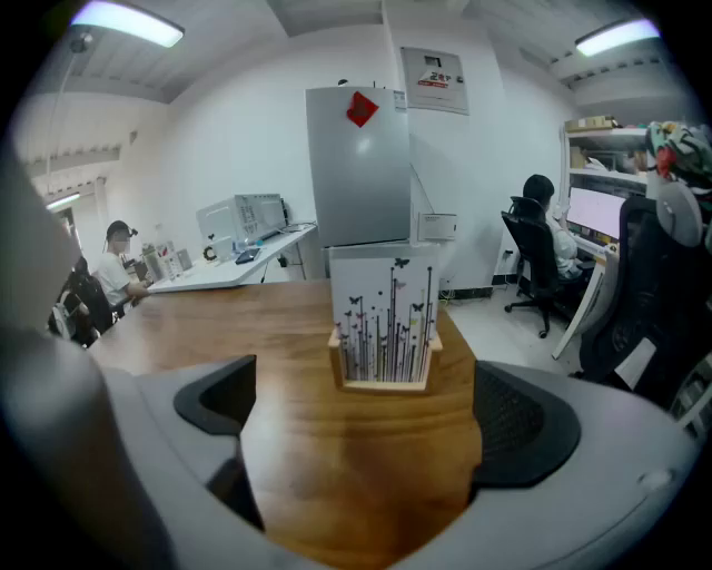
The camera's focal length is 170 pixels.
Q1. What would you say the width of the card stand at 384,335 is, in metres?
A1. 0.094 m

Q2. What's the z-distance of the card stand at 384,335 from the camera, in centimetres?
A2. 15.2 cm

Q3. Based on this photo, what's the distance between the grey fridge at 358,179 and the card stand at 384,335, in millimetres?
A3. 864 mm

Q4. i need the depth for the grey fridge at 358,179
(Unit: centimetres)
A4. 79.0 cm

